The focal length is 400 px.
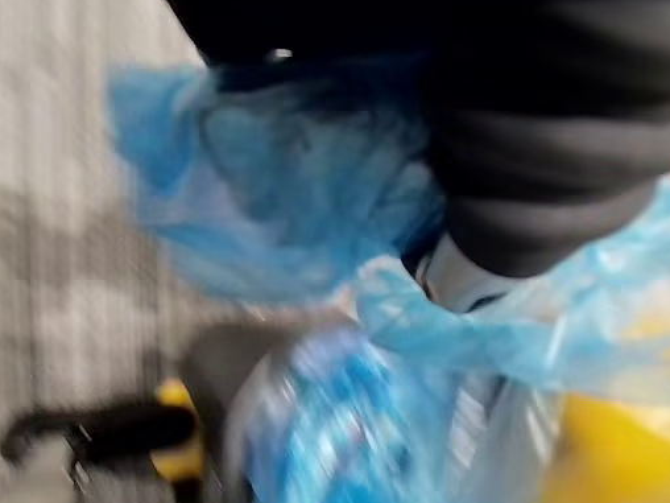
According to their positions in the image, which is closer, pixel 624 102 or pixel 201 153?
pixel 624 102

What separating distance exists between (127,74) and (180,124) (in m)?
0.026

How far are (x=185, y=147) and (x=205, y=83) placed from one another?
18mm

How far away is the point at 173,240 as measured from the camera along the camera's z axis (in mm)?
91

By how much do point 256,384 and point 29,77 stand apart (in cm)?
49.3

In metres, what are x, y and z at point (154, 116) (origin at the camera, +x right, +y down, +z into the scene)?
(-0.046, -0.034, 0.110)

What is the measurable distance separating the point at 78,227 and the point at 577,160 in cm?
57.4

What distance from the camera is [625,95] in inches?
1.78

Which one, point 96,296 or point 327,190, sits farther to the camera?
point 96,296

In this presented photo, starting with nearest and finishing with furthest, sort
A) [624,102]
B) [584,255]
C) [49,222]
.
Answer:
[624,102] < [584,255] < [49,222]

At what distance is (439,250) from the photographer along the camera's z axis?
0.265 feet

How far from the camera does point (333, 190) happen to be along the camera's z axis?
0.086 meters

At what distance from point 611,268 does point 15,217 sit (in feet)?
1.912

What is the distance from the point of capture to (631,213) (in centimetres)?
6.1

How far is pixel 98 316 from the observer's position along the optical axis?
1.705 feet

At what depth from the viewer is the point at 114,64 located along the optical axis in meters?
0.536

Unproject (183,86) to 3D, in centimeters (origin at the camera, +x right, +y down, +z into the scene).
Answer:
(-3.4, -3.8, 9.8)

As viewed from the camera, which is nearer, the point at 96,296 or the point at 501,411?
the point at 501,411

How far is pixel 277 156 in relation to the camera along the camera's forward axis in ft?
0.284

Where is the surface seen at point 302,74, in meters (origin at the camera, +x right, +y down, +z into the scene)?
(-0.006, -0.034, 0.079)

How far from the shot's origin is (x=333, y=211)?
0.289 feet

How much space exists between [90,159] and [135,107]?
47.9 centimetres

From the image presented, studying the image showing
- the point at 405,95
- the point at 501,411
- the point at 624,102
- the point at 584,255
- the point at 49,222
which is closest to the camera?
the point at 624,102
